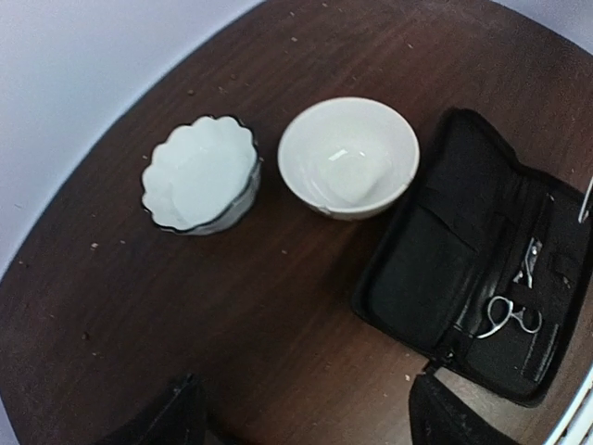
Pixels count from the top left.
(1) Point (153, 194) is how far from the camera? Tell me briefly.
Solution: Looks like 310 mm.
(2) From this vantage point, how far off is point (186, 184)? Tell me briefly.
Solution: Close to 332 mm.
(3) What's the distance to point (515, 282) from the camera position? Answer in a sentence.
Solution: I'd estimate 230 mm.
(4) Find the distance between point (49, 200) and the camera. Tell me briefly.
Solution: Close to 415 mm.
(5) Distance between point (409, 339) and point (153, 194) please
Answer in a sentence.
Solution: My estimate is 288 mm.
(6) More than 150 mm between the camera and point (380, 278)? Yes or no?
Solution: Yes
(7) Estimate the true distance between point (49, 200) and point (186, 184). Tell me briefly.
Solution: roughly 320 mm
